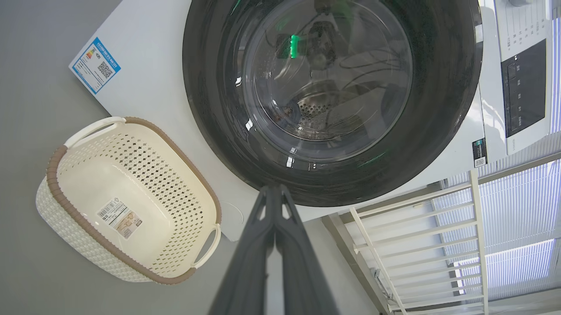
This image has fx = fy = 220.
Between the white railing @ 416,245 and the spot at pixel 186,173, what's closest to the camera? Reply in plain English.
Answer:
From the camera's viewpoint, the closer of the white railing @ 416,245 and the spot at pixel 186,173 is the spot at pixel 186,173.
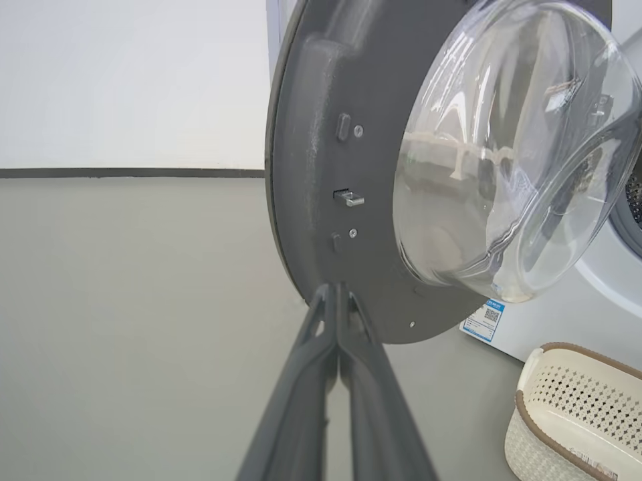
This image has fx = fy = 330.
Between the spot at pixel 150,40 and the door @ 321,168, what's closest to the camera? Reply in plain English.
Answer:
From the camera's viewpoint, the closer of the spot at pixel 150,40 and the door @ 321,168 is the door @ 321,168.
